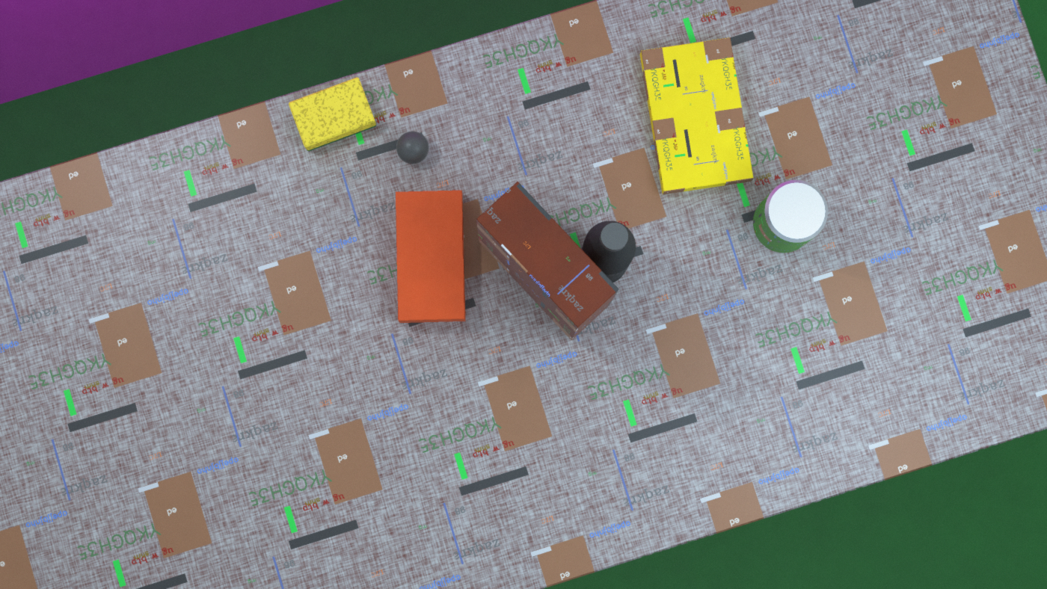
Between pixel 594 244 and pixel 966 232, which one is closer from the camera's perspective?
pixel 594 244

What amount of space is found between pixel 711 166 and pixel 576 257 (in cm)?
28.2

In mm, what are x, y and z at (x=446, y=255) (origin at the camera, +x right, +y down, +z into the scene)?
(-92, -47, 2154)

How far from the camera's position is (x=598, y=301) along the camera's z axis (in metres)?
1.981

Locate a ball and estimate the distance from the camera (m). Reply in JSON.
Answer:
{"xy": [412, 147], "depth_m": 2.162}

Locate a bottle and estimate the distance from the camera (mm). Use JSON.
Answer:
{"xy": [610, 248], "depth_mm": 1959}

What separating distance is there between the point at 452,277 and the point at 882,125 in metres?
0.564

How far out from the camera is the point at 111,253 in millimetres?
2187

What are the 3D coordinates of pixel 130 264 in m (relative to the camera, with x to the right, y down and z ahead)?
(-0.480, -0.036, 2.186)

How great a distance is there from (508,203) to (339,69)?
118.4 cm

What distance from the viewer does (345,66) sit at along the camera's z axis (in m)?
3.099

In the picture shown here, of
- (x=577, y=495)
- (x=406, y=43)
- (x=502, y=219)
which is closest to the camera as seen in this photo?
(x=502, y=219)

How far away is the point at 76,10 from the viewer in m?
2.726

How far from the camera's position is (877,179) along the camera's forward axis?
220.3cm

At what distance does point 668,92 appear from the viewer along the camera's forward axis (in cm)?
218.8

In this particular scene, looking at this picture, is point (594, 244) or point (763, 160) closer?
point (594, 244)

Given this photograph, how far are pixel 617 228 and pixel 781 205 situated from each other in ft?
0.778

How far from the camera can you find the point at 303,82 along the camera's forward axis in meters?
3.095

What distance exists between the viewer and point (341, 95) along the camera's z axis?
217.5cm
